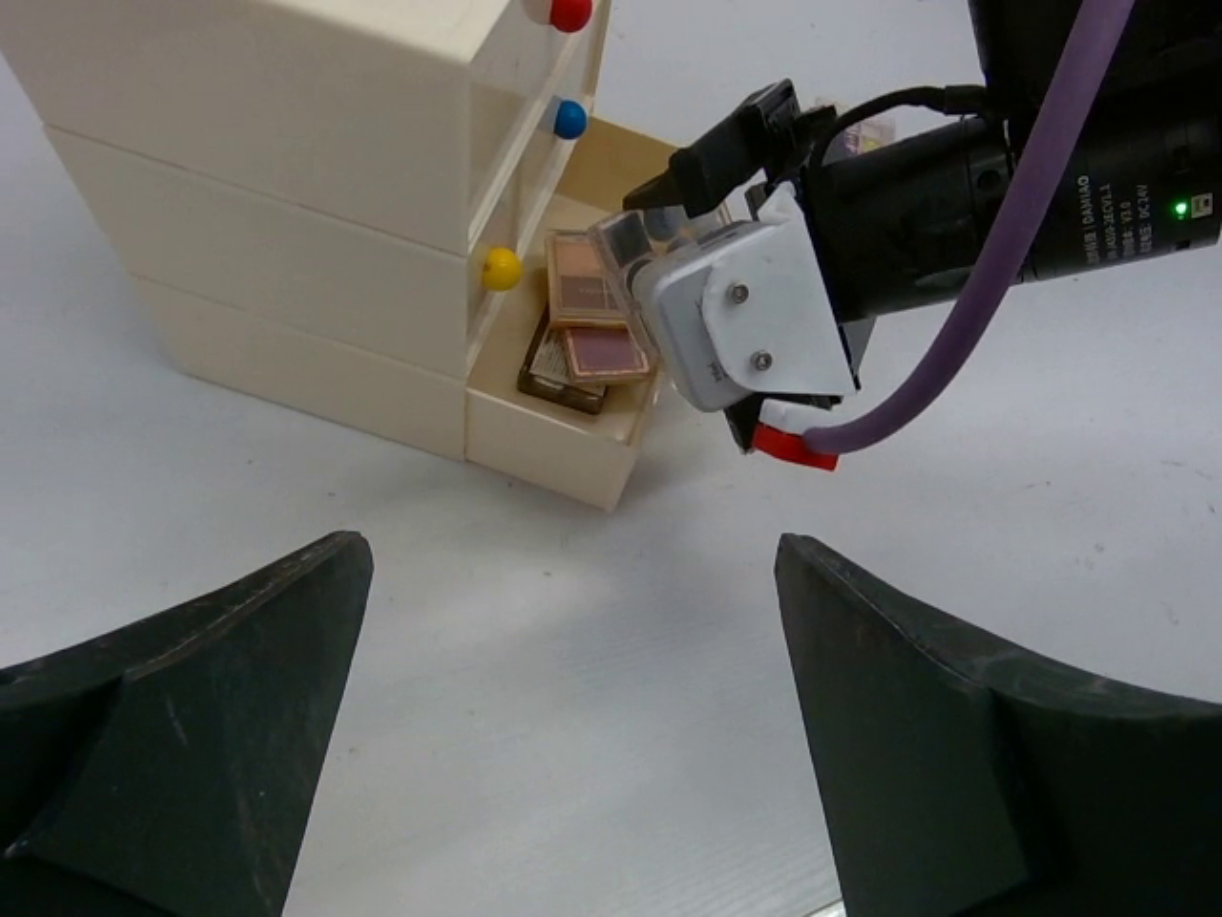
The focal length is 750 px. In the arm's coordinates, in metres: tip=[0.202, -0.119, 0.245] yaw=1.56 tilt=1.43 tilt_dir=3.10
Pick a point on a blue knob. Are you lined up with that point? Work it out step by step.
Blue knob: pixel (569, 119)
Going straight down, the gripper lands at: (496, 759)
Error right in the picture ≈ 0.008 m
Error up in the picture ≈ 0.287 m
Picture right, in the arm's axes = (cos(yaw), sin(yaw)) = (cos(1.56), sin(1.56)) = (0.011, 1.000)
Picture up, in the arm's axes = (-sin(yaw), cos(yaw)) = (-1.000, 0.011)
Move = error right × picture right + error up × picture up = 0.008 × (0.011, 1.000) + 0.287 × (-1.000, 0.011) = (-0.287, 0.011) m
New position = tip + move = (0.202, -0.119) + (-0.287, 0.011) = (-0.085, -0.108) m
Length of the move = √((-0.287)² + 0.011²) = 0.287 m
Lined up (within 0.02 m)? 0.287 ≥ 0.02, so no
